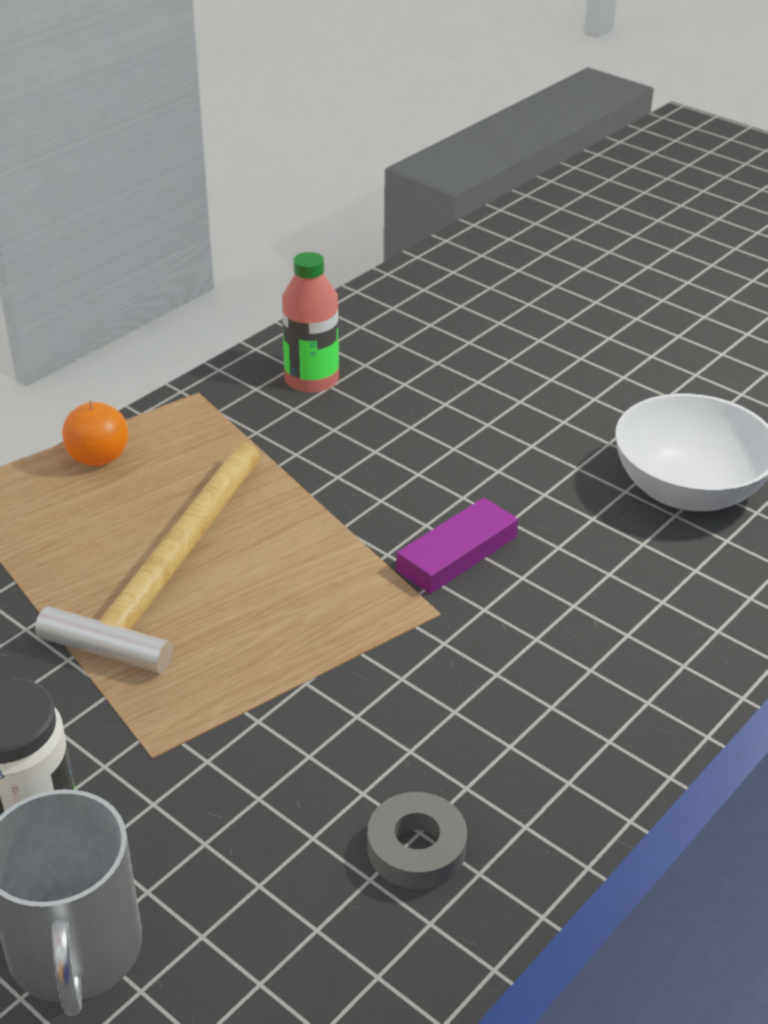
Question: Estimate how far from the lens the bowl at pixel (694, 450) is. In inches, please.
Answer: 53.2 in

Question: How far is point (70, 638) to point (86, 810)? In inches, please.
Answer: 9.7 in

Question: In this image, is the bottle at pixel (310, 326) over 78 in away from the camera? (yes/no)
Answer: No

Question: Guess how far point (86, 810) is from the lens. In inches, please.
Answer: 35.8 in

